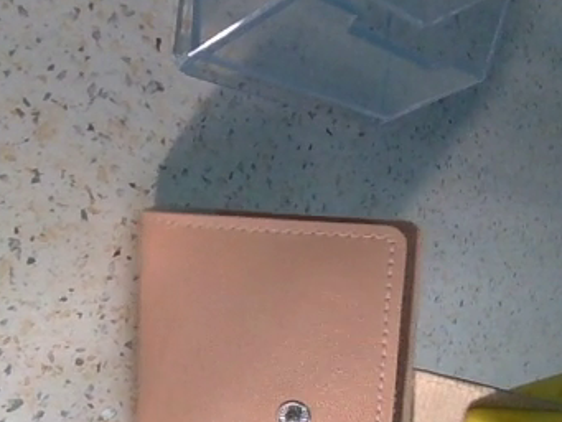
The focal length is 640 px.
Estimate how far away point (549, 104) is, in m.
0.390
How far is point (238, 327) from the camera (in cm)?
17.0
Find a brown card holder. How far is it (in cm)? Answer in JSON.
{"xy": [269, 312], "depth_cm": 16.7}
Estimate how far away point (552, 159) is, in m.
0.407
